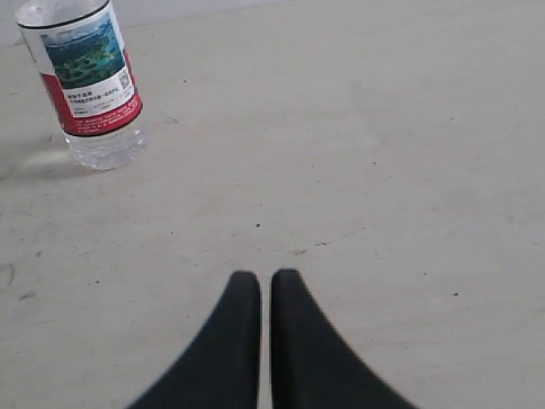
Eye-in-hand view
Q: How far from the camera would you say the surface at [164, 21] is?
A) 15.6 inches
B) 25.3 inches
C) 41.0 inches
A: B
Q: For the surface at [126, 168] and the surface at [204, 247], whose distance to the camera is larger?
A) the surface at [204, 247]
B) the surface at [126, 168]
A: B
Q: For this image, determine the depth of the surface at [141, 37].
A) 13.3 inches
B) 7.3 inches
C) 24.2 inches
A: C
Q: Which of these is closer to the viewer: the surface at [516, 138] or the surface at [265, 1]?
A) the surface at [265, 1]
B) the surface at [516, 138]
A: B
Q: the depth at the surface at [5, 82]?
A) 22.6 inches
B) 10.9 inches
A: A
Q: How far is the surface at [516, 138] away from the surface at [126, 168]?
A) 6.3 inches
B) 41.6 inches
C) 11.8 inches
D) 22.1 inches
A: C
